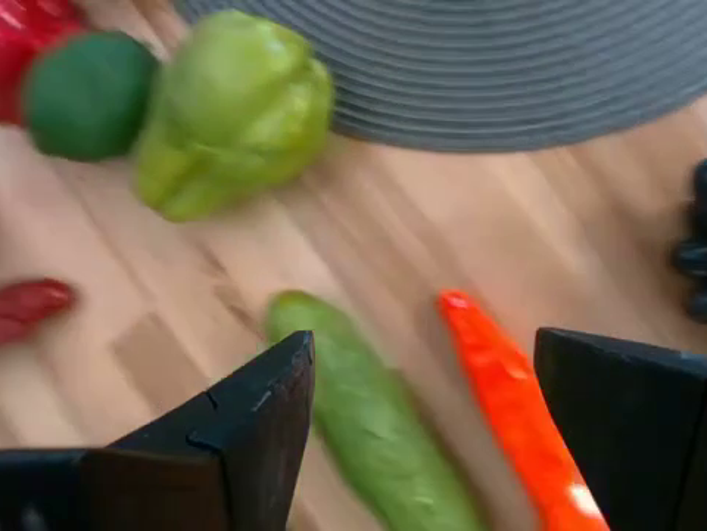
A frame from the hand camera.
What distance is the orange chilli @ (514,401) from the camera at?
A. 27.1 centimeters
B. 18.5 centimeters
B
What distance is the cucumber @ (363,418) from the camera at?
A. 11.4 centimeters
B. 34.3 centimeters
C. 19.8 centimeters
C
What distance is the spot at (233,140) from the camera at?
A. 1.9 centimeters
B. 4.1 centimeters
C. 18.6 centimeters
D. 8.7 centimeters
C
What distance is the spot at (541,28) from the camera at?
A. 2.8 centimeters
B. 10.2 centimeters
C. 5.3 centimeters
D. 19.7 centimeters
D
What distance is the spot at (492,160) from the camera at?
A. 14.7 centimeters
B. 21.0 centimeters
B
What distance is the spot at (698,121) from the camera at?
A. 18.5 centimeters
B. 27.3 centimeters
A
